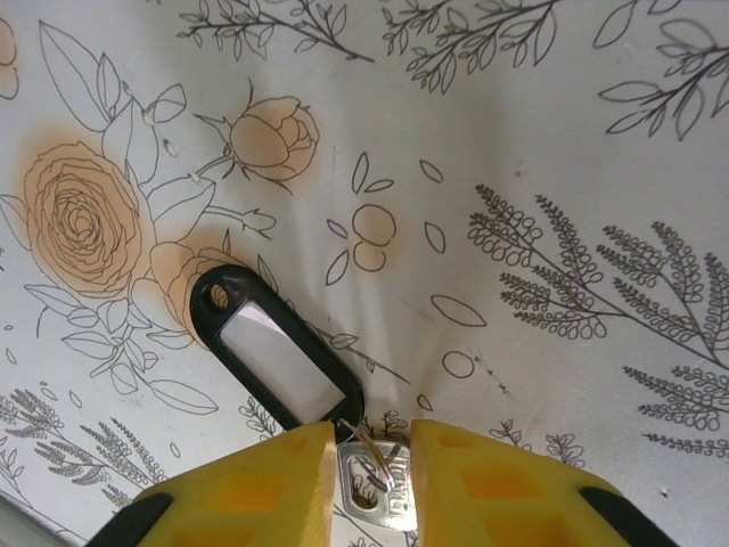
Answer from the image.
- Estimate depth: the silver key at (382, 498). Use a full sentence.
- The silver key at (382, 498) is at a depth of 103 mm.
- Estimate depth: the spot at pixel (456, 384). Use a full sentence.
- The spot at pixel (456, 384) is at a depth of 90 mm.
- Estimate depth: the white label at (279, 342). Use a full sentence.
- The white label at (279, 342) is at a depth of 99 mm.
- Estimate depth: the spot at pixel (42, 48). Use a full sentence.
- The spot at pixel (42, 48) is at a depth of 98 mm.
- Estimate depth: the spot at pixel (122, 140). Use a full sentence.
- The spot at pixel (122, 140) is at a depth of 98 mm.
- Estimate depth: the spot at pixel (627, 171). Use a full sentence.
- The spot at pixel (627, 171) is at a depth of 71 mm.
